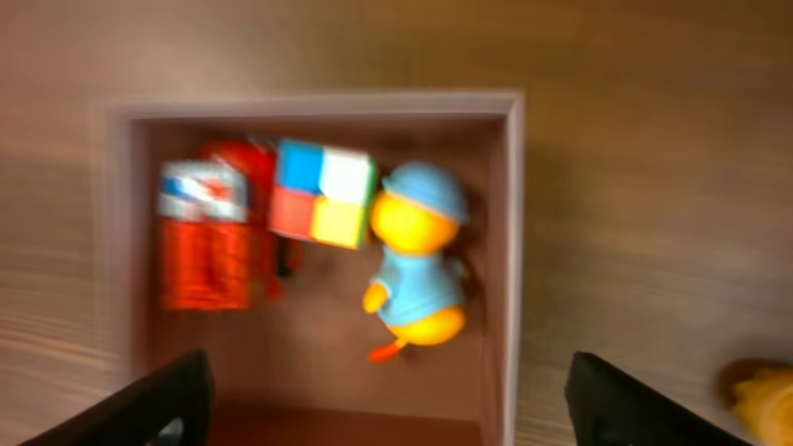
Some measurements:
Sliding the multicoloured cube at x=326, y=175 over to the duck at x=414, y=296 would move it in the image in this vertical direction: down.
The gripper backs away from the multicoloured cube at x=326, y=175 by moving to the right.
